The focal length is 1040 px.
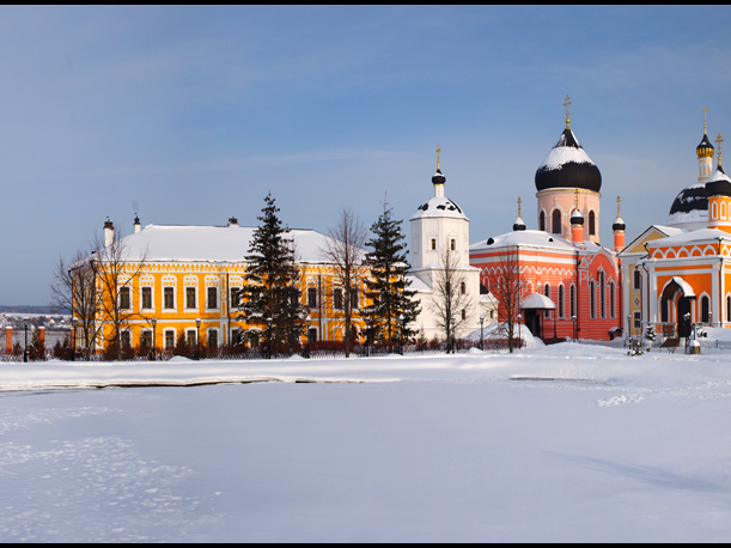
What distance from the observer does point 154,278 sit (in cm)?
3324

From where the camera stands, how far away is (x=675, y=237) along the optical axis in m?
36.0

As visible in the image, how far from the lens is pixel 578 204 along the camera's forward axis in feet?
147

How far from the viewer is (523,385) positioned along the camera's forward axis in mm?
18630

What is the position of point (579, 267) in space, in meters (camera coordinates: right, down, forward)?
(8.58, -0.26, 40.98)

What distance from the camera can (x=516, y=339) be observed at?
29.8 metres

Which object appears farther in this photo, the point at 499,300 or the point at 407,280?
the point at 499,300

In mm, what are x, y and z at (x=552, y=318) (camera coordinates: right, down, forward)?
(7288, 1742, 39987)

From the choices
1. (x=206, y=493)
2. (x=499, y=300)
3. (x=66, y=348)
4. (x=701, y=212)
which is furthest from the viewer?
(x=701, y=212)

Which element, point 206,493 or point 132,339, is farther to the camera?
point 132,339

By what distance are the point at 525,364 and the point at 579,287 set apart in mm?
18317

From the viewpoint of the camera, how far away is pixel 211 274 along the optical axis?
110 ft

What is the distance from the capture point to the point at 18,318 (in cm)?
4233

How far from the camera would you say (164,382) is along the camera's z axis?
21.5 metres

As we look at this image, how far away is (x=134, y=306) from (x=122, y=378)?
36.9 feet

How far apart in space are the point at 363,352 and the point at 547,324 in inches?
572

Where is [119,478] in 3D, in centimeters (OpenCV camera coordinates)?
(-207, 173, 913)

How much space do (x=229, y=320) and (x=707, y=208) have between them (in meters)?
23.3

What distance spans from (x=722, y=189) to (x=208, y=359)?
22.8 m

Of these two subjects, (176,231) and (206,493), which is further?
(176,231)

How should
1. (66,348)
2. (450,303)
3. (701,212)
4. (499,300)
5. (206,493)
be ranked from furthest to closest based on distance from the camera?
(701,212) → (499,300) → (450,303) → (66,348) → (206,493)

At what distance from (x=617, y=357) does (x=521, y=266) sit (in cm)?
1626

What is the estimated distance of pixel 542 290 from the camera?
39810 millimetres
